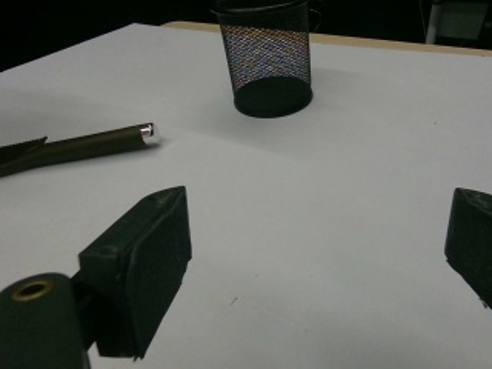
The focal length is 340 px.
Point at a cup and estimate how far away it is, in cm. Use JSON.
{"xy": [269, 65], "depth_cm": 29.3}
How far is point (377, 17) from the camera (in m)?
1.69
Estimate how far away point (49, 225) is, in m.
0.24
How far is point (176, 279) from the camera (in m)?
0.09
